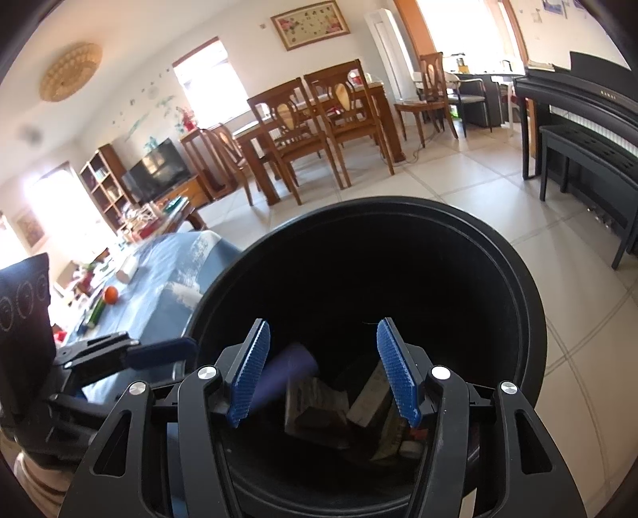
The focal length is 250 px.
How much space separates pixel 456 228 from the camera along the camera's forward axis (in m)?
0.185

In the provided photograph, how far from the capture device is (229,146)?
2205 mm

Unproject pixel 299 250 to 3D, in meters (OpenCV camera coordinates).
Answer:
(-0.020, -0.016, 0.252)

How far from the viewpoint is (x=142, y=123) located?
273.4 cm

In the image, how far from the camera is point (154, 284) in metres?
0.310

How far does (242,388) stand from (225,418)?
0.017 m

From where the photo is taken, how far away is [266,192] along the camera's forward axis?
2.224m

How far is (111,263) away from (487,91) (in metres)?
4.523

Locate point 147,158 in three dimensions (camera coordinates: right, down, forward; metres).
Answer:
(-2.683, -1.665, 2.883)

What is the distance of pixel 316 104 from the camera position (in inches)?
60.61

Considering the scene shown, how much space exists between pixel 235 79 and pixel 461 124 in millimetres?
3142

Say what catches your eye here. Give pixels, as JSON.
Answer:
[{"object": "purple wrapper", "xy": [287, 371]}, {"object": "bin", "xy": [530, 303]}]

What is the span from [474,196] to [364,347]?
1518 mm

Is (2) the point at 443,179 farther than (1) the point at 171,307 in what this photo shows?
Yes

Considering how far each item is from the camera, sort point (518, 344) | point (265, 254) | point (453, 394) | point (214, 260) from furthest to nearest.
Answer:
point (214, 260) → point (265, 254) → point (518, 344) → point (453, 394)

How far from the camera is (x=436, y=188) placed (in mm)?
1550

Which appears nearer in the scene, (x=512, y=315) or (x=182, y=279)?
(x=512, y=315)

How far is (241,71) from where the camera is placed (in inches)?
102.15
